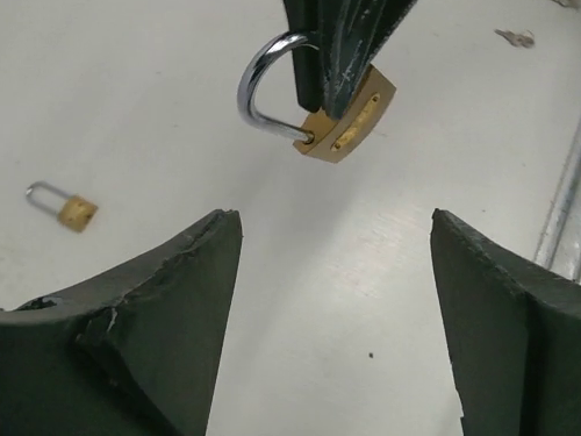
How much lateral travel brings the tool tip in line with the padlock @ (76, 213)? Answer in mm.
Answer: Approximately 258mm to the left.
Compute the depth of the padlock @ (76, 213) in camera coordinates. Answer in mm.
Answer: Somewhere near 448mm.
